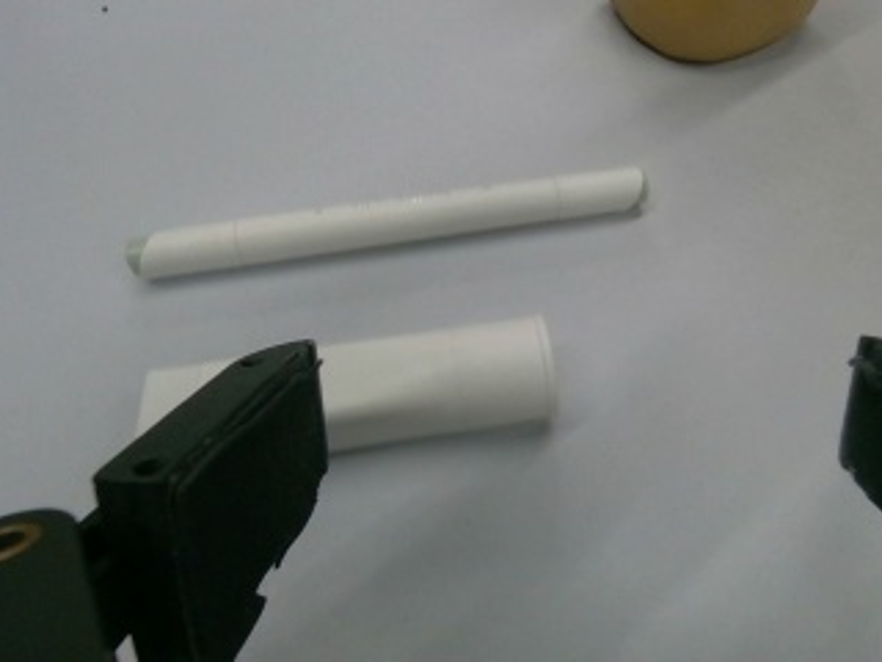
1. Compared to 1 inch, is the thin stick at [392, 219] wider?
no
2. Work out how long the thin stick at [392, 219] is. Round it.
about 6 inches
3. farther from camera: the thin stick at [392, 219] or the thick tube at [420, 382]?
the thin stick
